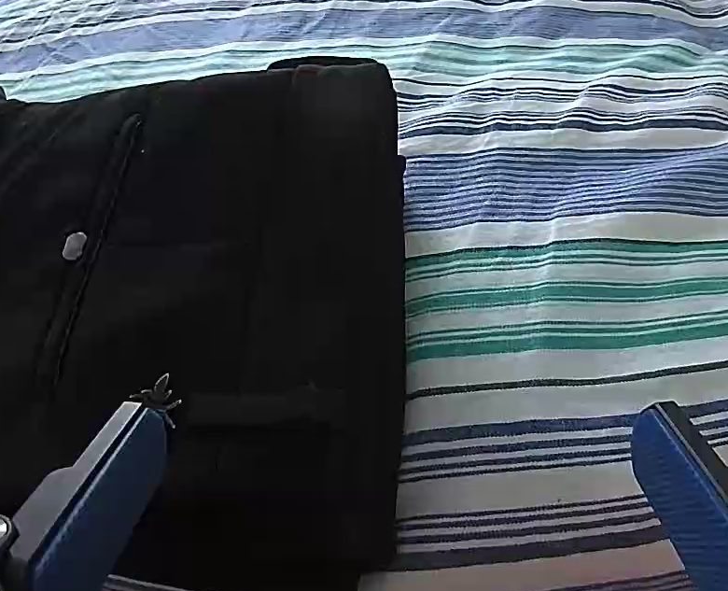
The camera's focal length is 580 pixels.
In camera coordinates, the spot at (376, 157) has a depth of 0.194 m.
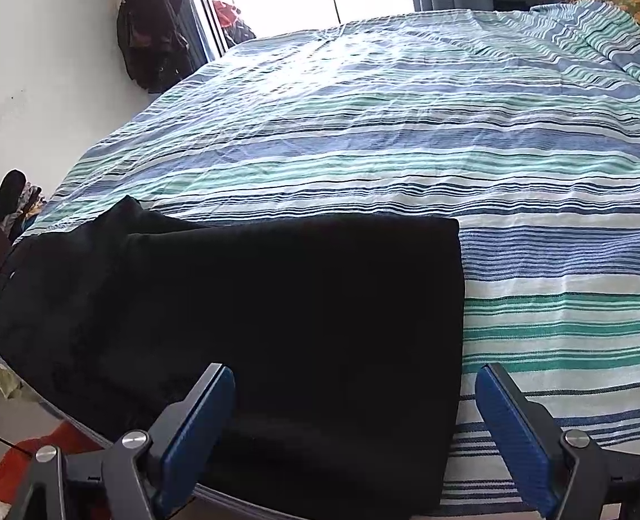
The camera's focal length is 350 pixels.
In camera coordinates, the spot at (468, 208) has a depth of 0.249 m.
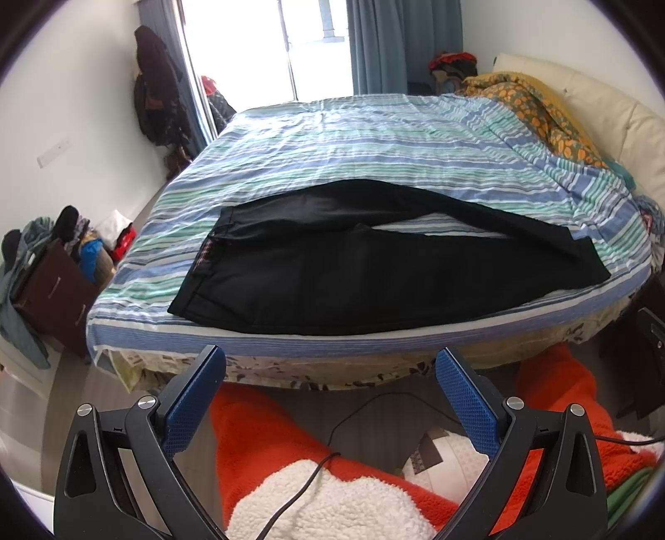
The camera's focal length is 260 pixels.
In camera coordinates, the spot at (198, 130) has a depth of 2.068 m.
